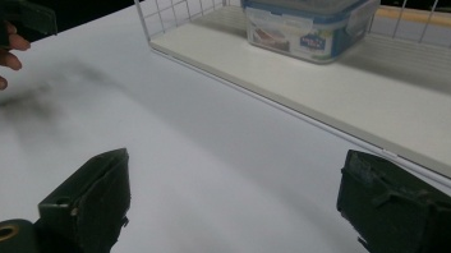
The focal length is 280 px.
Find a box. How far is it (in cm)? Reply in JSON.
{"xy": [307, 35], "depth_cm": 26.6}
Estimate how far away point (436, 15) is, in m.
0.343
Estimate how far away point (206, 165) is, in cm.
22.7
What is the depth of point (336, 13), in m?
0.244
